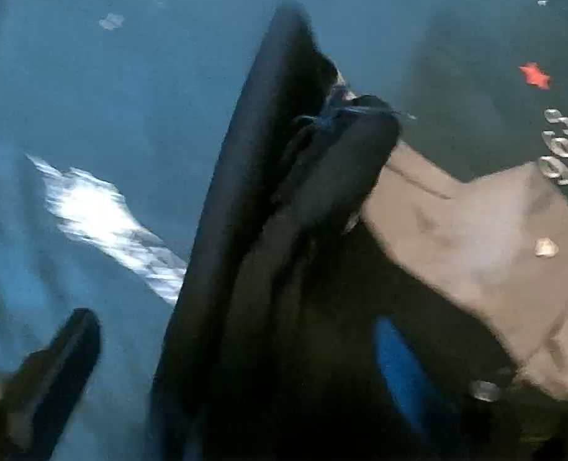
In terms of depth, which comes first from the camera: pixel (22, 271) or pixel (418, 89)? pixel (22, 271)
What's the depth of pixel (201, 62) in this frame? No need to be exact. ~26 cm
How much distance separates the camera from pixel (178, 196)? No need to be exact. ~24 cm
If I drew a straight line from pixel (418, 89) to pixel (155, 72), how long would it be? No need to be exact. ~20 cm
